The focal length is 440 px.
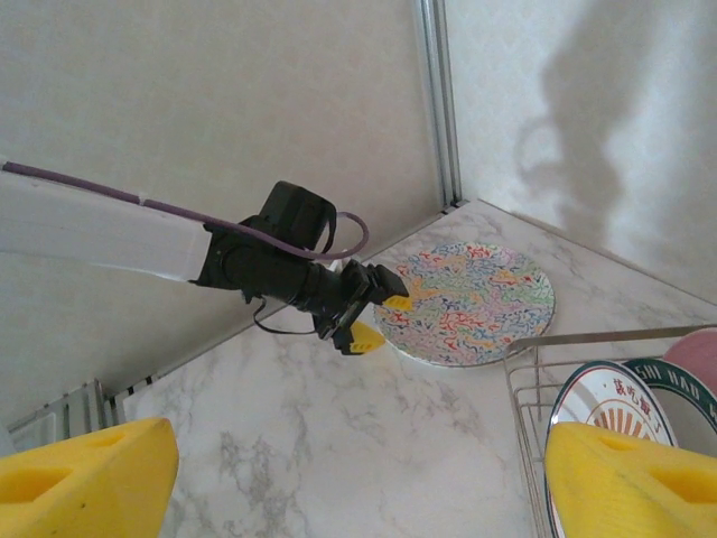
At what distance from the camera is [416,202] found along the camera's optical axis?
2.926 ft

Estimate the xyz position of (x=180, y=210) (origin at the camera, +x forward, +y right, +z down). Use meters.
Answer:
(0.398, -0.161, -0.057)

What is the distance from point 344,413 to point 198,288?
33.7cm

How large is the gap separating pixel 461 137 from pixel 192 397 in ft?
2.082

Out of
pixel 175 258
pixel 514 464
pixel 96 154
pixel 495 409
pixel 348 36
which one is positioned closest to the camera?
pixel 175 258

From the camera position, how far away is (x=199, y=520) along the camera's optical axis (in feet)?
1.582

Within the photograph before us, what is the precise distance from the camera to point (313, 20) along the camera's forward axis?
628 millimetres

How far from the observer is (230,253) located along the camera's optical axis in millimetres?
411

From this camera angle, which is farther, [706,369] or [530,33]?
[530,33]

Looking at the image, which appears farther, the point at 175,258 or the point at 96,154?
the point at 96,154

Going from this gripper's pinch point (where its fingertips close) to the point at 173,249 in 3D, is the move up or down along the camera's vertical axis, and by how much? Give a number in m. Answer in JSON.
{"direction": "up", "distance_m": 0.056}

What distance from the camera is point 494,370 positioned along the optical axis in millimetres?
547

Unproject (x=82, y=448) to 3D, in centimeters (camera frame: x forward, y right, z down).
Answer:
(7.6, -4.8, 3.1)

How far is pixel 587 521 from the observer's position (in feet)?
0.256

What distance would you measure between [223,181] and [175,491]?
42.2 cm

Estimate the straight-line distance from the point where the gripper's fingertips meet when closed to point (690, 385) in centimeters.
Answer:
31.2

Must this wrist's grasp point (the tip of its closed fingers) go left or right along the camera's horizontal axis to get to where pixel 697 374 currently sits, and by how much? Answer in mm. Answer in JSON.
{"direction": "right", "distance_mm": 250}

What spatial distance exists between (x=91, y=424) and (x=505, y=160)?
759 millimetres

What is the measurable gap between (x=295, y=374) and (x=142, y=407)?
0.231 m

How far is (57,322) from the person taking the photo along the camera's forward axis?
0.624 meters

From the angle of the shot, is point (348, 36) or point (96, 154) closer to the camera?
point (96, 154)

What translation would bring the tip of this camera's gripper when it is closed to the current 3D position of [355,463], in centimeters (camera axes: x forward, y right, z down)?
(40.0, -0.4, 17.8)

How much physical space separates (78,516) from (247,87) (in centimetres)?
64.0

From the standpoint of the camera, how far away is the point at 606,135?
0.559 meters

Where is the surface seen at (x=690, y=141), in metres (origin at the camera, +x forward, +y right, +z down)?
(0.477, 0.363, -0.143)

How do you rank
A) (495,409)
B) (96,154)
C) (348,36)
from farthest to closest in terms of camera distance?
1. (348,36)
2. (96,154)
3. (495,409)

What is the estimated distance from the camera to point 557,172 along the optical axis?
65.8 cm
